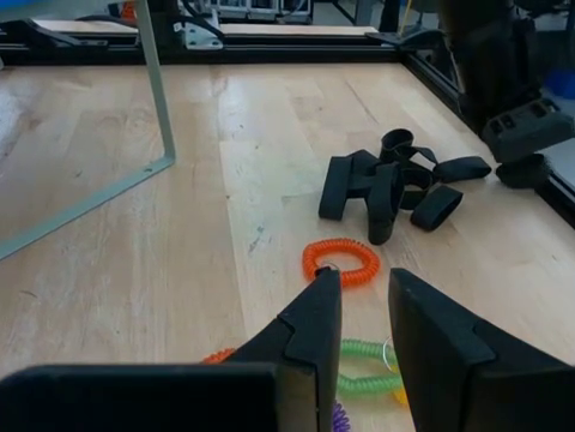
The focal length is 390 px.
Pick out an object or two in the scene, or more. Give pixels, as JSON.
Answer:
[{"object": "orange ring", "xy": [342, 259]}]

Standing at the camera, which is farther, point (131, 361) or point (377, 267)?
point (377, 267)

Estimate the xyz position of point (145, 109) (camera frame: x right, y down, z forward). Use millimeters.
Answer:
(-159, -120, 455)

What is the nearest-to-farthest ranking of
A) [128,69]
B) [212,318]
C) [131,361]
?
1. [131,361]
2. [212,318]
3. [128,69]

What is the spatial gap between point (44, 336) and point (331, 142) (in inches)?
11.87

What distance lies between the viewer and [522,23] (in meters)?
0.28

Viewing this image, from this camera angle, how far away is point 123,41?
0.56 meters

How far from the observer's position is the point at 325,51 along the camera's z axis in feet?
1.91

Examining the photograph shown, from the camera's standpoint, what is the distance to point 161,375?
0.117ft

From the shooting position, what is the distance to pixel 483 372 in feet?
0.17

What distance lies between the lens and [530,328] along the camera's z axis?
24.6 cm

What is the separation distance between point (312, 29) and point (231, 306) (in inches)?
23.00

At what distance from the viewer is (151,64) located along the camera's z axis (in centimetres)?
32.4

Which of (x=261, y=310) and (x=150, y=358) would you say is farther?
(x=261, y=310)

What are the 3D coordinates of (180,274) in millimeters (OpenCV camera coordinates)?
(-74, 41, 278)

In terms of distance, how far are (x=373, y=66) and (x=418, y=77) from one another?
2.87 inches

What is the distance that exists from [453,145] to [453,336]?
15.96 inches

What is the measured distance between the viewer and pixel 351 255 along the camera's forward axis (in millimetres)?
294
